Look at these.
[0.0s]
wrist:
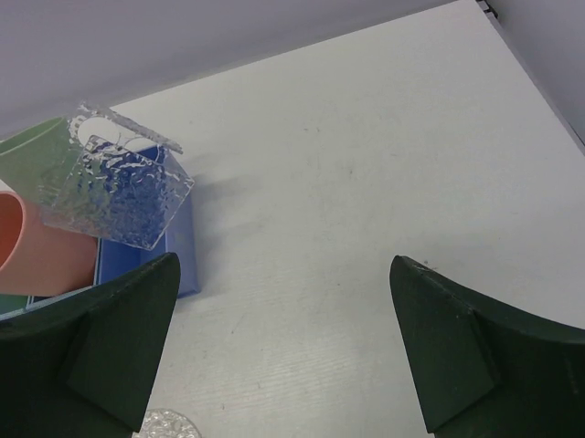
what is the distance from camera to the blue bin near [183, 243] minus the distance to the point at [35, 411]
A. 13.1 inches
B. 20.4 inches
A.

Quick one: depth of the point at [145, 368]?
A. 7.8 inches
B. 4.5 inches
B.

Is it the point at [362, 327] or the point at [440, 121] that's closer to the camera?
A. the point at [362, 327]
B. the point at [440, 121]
A.

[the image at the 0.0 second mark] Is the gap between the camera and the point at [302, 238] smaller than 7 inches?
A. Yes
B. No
B.

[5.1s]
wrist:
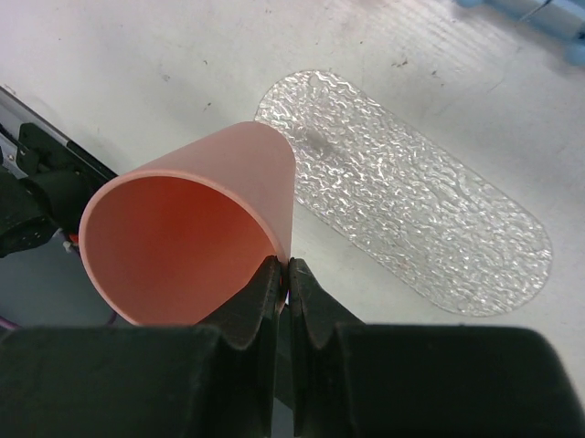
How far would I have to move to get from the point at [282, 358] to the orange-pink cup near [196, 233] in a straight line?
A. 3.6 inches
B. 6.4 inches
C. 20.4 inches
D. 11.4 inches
D.

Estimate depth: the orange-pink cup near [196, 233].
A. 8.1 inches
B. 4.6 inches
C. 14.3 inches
A.

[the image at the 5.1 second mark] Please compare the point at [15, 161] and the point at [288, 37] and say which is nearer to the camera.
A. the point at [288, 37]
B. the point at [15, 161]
A.

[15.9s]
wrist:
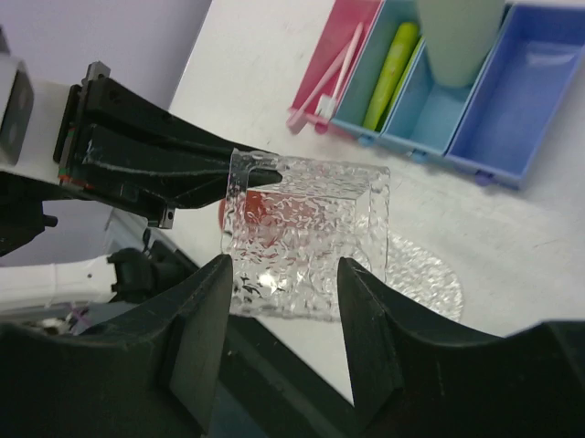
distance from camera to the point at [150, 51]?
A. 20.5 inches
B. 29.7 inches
B.

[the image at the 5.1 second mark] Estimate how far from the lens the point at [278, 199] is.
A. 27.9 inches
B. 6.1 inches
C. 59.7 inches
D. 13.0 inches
B.

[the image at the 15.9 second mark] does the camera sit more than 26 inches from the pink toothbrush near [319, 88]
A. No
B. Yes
A.

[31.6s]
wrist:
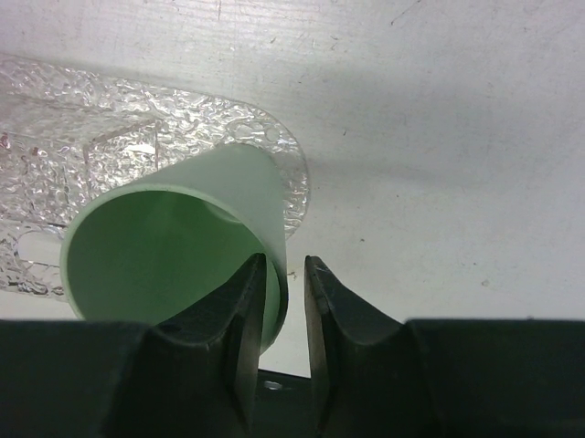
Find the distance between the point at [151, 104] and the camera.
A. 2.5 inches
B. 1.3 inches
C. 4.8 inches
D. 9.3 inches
D.

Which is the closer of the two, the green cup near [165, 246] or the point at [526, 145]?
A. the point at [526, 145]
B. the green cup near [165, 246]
B.

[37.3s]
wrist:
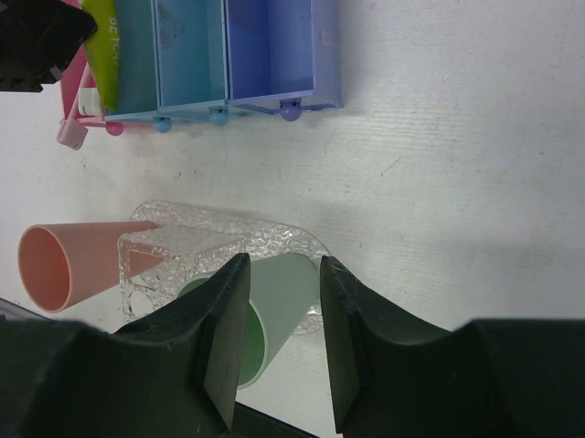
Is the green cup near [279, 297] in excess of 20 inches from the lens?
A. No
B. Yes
A.

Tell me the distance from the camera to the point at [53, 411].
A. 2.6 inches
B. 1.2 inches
B.

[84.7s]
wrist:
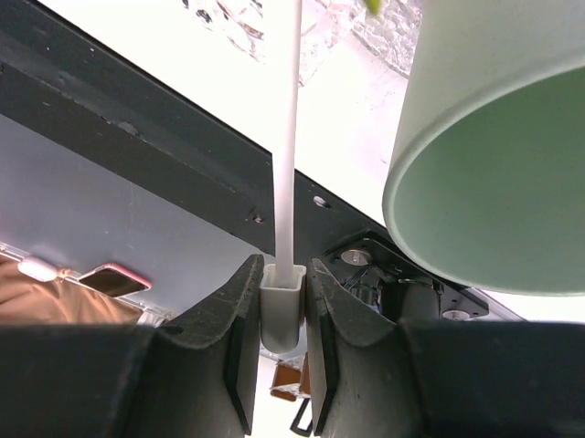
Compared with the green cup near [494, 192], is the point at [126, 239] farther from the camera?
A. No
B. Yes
B.

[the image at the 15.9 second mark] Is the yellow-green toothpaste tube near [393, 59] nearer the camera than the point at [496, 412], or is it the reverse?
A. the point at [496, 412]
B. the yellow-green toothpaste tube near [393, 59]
A.

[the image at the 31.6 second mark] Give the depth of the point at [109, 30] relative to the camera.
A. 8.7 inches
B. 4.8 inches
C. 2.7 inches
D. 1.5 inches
A.

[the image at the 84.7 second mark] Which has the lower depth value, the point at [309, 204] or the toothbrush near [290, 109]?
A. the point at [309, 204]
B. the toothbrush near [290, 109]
B.

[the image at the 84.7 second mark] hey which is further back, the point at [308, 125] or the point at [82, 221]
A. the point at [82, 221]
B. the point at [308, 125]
A.

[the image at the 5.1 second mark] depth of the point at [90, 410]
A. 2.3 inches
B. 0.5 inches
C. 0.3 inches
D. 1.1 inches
D.

